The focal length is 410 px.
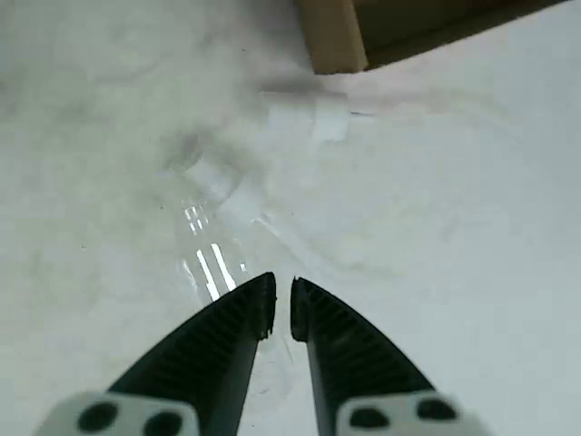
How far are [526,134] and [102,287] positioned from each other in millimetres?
271

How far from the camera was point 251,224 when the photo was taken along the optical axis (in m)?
0.224

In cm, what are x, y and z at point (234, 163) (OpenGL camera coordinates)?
(-3.2, 2.8, -21.1)

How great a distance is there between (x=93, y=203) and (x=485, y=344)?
0.950 feet

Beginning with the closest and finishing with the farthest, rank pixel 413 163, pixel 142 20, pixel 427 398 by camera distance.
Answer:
pixel 427 398, pixel 142 20, pixel 413 163

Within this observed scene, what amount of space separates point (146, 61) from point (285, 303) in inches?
5.90

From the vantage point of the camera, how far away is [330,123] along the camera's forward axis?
0.724ft

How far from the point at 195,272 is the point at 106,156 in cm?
7.4

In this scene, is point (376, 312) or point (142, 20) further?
point (376, 312)

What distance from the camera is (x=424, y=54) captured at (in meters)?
0.227

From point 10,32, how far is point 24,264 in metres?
0.103

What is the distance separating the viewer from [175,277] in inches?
8.66

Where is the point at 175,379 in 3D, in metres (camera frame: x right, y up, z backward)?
(-0.025, -0.033, -0.084)

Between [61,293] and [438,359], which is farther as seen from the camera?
[438,359]

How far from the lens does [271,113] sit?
0.687 feet

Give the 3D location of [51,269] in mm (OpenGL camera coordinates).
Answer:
(-119, -25, -198)

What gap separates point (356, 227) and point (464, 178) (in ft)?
0.258

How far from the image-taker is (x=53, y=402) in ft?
0.722

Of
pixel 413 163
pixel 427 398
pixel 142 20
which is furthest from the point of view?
pixel 413 163

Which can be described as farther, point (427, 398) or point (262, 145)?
point (262, 145)

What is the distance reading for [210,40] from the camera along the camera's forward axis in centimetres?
19.0

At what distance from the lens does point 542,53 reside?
252mm

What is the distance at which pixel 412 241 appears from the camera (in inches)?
10.40
